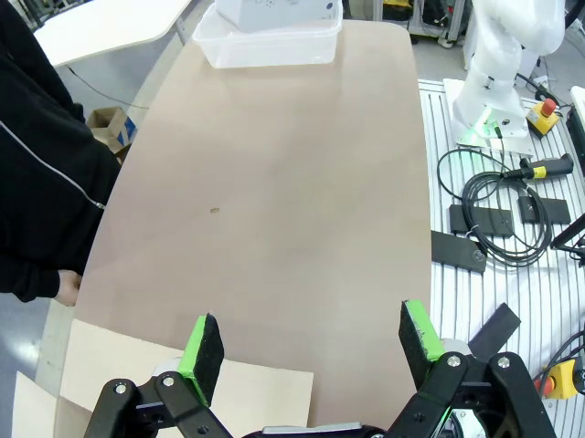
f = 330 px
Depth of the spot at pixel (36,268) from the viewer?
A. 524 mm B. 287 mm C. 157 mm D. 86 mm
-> A.
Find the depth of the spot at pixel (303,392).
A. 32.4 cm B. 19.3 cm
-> A.
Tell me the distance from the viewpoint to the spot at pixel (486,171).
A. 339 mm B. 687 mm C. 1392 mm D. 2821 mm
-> B.
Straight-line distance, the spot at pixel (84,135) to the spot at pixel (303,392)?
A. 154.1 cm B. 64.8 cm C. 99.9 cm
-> B.
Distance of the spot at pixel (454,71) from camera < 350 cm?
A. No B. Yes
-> B.
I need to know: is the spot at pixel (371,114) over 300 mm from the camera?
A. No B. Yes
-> B.
